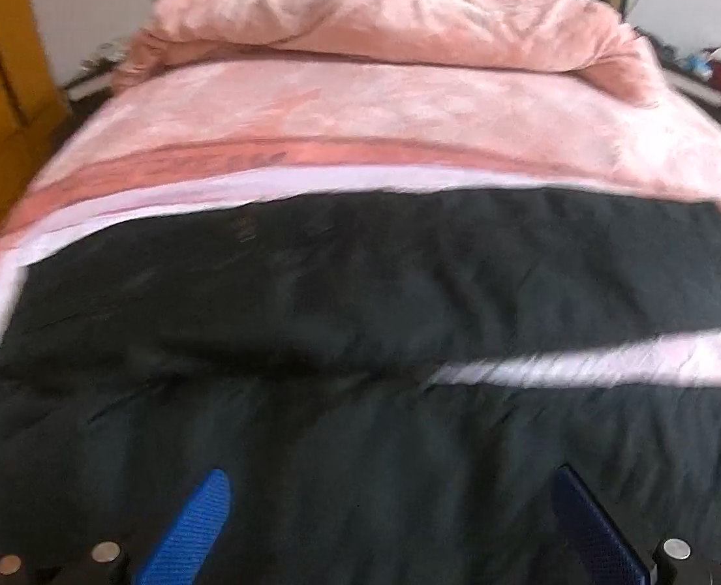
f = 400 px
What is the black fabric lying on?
The black fabric is lying on the bed.
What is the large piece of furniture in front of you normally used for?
Sleeping or resting
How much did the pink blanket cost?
Can't tell from the photo
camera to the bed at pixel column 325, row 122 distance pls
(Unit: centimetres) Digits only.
56.1
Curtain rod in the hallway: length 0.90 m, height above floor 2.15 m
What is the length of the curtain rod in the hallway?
The curtain rod in the hallway is 0.90 m long.
